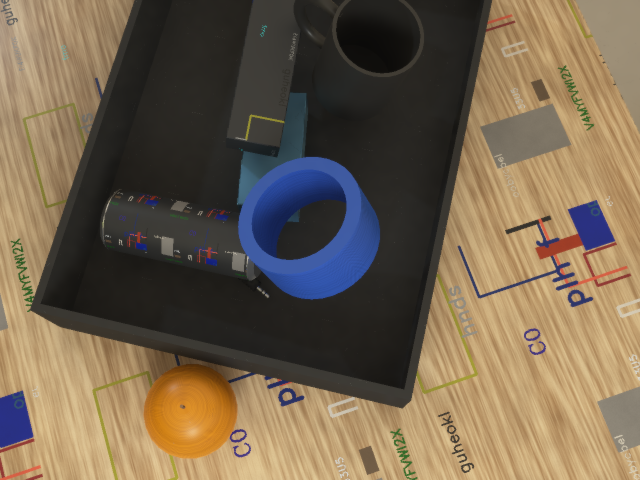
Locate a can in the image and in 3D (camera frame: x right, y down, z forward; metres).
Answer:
(175, 233), at (-0.117, -0.005, 0.666)

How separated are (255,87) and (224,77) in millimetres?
105

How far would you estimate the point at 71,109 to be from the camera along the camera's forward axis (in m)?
0.764

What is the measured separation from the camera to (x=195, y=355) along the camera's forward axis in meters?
0.668

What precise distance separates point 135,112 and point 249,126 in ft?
0.477

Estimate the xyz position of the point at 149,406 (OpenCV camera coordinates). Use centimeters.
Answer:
(-13.1, 12.8, 63.2)

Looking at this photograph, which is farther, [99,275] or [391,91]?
[99,275]

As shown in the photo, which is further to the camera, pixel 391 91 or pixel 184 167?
pixel 184 167

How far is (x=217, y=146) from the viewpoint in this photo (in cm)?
74.9

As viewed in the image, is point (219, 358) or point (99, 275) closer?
point (219, 358)

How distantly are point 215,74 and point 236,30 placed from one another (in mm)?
50

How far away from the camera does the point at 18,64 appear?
777 millimetres

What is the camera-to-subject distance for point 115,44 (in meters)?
0.782

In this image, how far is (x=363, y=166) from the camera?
2.434 ft

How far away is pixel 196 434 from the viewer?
2.034 feet

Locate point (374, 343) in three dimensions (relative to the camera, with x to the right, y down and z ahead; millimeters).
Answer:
(46, 88, 697)

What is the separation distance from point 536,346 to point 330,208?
21.3 cm

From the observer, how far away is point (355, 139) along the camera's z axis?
0.749 metres
